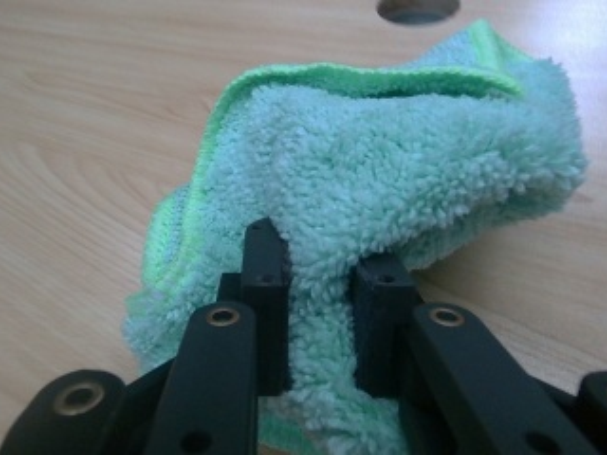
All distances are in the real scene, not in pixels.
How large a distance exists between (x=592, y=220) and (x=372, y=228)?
0.122m

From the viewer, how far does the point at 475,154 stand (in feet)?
0.269

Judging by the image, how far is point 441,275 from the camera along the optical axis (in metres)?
0.151

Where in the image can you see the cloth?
(403, 162)

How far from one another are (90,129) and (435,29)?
0.204 meters

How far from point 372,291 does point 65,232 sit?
0.160 meters

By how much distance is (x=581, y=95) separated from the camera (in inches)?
7.79

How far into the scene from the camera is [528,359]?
0.132m

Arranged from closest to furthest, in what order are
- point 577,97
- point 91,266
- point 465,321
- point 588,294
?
point 465,321, point 588,294, point 91,266, point 577,97

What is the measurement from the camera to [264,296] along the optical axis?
7.1cm

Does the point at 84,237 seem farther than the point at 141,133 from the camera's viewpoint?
No

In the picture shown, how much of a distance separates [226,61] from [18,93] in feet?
0.452

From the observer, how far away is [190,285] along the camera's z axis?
94 mm

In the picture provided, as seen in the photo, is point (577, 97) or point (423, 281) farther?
point (577, 97)

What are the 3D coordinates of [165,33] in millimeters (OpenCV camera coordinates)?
(-94, -133, 274)

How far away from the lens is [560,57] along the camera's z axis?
0.216 m

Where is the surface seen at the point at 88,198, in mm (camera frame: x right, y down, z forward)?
(-103, -14, 190)

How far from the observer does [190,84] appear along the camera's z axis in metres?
0.236
